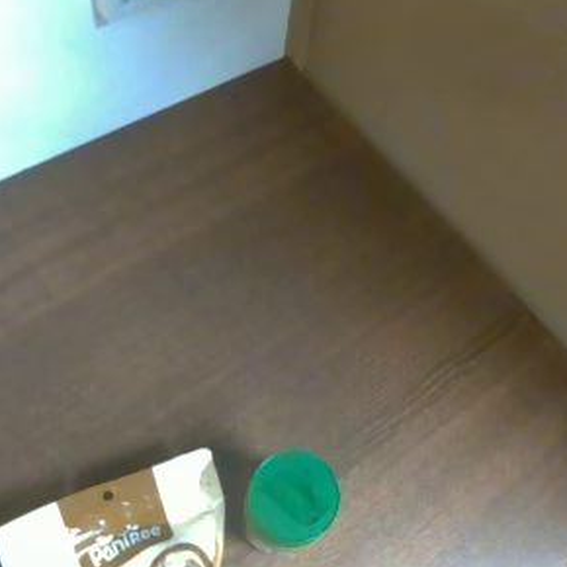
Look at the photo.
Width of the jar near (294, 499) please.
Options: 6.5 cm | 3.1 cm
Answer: 6.5 cm
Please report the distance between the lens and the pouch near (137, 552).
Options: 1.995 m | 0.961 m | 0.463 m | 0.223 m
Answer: 0.463 m
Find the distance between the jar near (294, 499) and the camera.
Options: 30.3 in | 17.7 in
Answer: 17.7 in
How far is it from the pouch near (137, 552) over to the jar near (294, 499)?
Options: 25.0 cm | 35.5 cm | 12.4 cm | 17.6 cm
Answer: 12.4 cm
